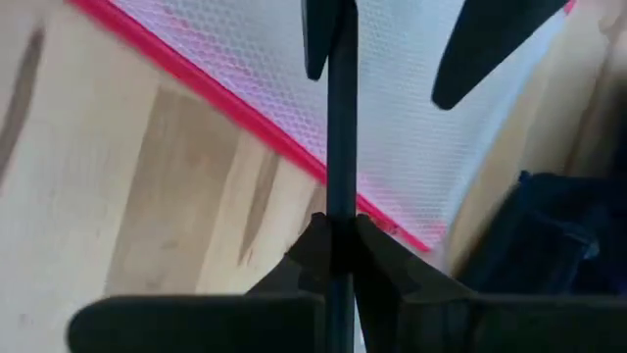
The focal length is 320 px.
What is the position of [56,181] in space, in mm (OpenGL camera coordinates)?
(-109, -2, -135)

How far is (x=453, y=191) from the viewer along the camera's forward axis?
0.227m

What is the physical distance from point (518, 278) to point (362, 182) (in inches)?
5.43

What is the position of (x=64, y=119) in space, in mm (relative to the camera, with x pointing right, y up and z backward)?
(-104, 25, -133)

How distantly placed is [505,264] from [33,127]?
29.2cm

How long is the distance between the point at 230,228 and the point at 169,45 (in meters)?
0.093

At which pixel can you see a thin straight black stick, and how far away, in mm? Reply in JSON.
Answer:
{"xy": [333, 128], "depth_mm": 103}

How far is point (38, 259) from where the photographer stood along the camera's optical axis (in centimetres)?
13.8

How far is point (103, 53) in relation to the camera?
13.4cm

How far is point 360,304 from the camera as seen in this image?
85 mm

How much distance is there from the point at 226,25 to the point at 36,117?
89 mm

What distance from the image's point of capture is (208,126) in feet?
0.512

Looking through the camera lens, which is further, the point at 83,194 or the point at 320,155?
the point at 320,155

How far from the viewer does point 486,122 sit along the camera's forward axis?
232 millimetres

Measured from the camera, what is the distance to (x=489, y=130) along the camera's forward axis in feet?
0.771

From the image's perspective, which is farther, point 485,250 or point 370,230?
point 485,250

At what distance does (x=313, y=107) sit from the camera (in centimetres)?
17.6

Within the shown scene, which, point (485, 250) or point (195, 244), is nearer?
point (195, 244)
